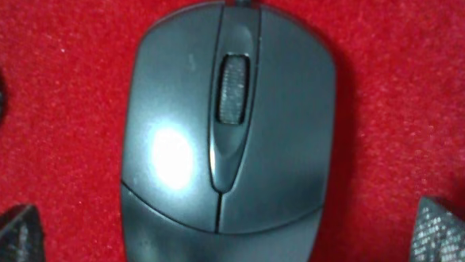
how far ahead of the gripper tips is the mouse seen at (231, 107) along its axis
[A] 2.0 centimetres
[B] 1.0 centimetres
A
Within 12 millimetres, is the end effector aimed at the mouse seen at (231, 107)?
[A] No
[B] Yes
A
